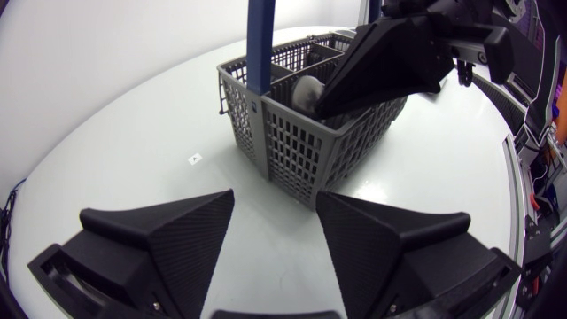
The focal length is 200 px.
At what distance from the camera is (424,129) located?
29.5 centimetres

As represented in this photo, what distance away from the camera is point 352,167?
21.8 centimetres

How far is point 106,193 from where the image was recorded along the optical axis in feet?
0.708

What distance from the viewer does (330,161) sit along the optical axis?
0.144 meters

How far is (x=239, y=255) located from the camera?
17.4 cm

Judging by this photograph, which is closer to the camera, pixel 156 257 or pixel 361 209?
pixel 156 257

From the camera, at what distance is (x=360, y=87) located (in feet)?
0.397

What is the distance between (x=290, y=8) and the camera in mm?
734

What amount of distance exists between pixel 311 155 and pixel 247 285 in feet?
0.440

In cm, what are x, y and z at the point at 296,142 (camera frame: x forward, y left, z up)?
(15.9, -1.7, 0.2)

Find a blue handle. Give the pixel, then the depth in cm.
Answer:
(261,44), 12.6 cm

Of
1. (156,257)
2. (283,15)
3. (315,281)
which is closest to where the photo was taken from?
(156,257)

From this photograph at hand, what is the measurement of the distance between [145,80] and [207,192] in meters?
0.454

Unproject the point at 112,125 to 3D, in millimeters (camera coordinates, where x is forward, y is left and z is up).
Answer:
(328, 349, 41)

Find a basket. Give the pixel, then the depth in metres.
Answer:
[295,157], 0.173 metres

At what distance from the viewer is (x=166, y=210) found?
0.198 ft

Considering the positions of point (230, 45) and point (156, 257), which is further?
point (230, 45)

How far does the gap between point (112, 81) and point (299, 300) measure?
60.8 cm

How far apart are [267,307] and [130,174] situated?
256mm
